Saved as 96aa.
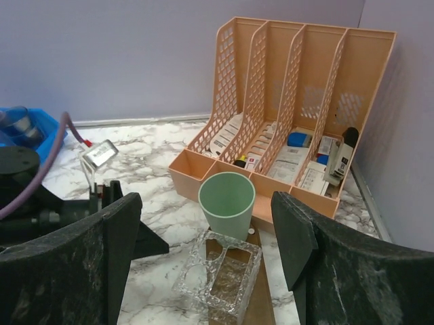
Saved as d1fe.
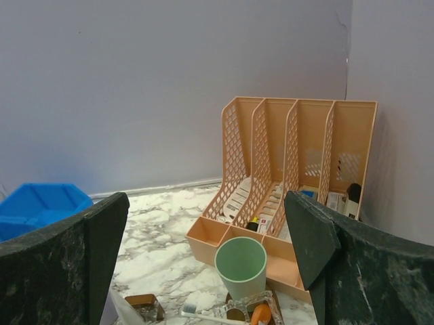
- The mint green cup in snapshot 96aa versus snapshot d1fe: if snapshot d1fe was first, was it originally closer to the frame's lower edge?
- yes
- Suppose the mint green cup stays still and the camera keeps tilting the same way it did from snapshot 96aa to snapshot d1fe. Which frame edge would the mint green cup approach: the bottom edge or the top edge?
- the bottom edge
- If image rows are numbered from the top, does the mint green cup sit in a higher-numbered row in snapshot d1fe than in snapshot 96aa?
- yes
